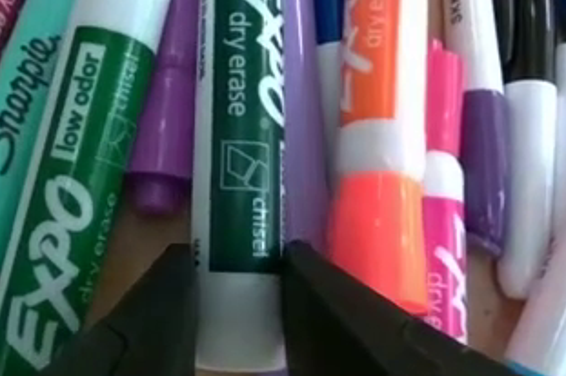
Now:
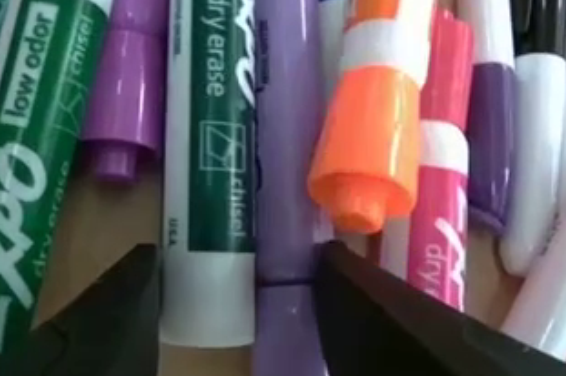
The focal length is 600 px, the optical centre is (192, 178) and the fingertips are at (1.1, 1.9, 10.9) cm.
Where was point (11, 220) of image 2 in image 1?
[60, 249]
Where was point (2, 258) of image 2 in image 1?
[51, 285]
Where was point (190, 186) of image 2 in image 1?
[211, 205]
